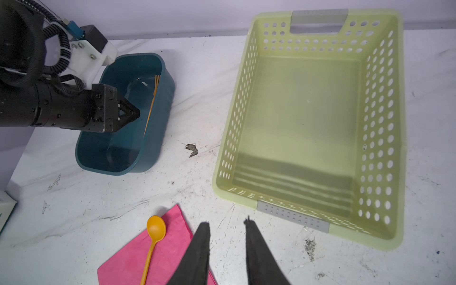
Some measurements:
Operator: If you ran np.flipud on the photo, which side would the pink paper napkin @ (121, 271) appear on, right or left?
A: left
B: right
Robot: A: left
Operator: To get the dark blue bin @ (122, 151) out of the picture by the longest sideways route, do I slide it left or right?
A: right
B: left
Robot: A: right
Operator: If the orange spoon @ (155, 223) were pushed directly toward the centre of the photo, which way would it move in the image, right or left?
A: right
B: left
Robot: A: right
Operator: If this photo were flipped top-to-bottom, on which side would the dark blue bin @ (122, 151) appear, right or left?
A: right
B: left
Robot: B: left
